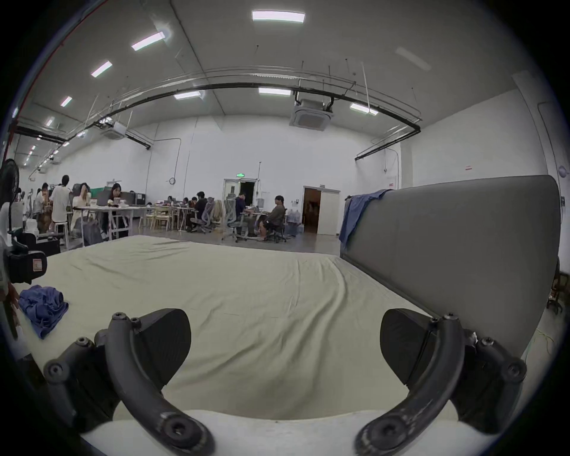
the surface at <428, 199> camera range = 52.4 cm
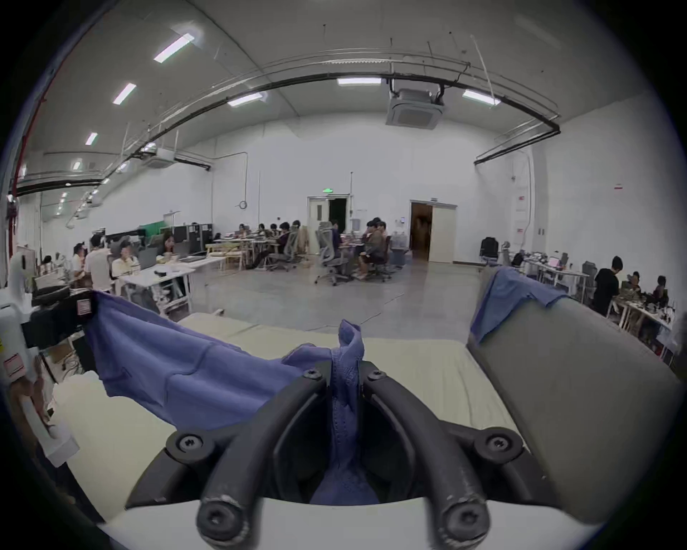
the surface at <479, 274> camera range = 538.7 cm
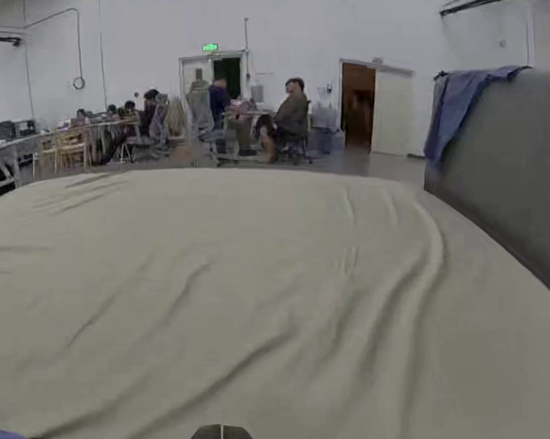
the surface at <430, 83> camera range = 647.1 cm
